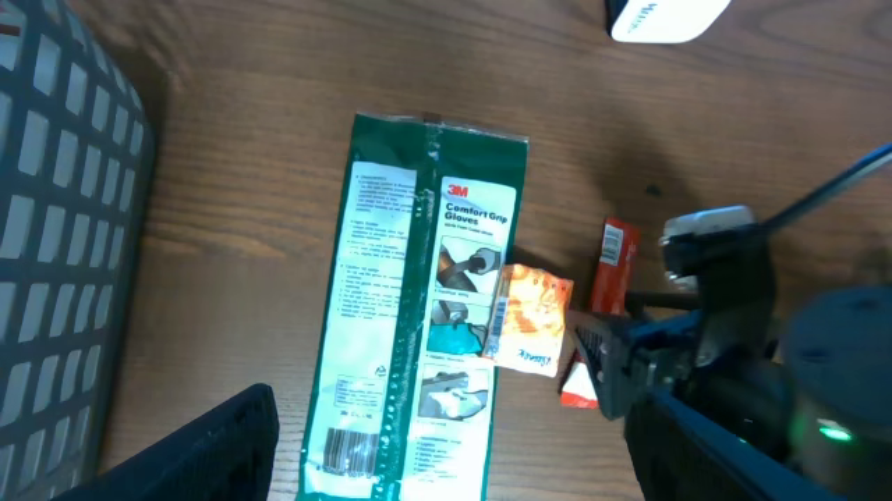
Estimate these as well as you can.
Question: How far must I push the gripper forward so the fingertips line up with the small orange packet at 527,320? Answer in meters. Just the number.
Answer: 0.203

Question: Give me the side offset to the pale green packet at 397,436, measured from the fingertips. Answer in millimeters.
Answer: left by 36

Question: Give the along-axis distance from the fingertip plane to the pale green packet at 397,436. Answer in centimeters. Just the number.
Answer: 16.0

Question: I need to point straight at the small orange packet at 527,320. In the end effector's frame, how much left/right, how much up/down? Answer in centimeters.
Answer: right by 5.7 and down by 11.8

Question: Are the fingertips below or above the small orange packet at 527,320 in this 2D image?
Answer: below

